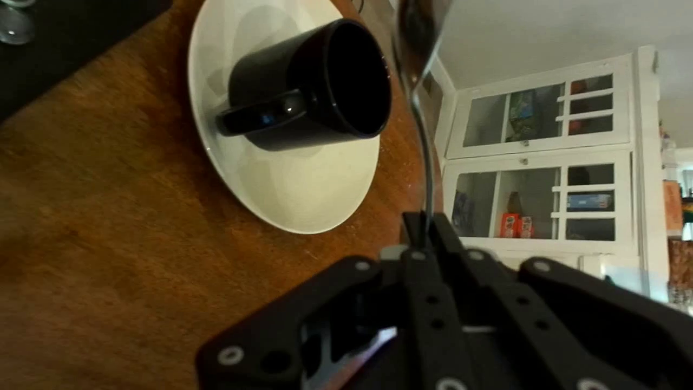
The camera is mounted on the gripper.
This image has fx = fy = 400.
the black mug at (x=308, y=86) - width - 0.08 m
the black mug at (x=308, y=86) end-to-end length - 0.12 m
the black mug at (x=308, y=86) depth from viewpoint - 0.25 m
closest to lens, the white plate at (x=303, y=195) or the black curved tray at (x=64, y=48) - the black curved tray
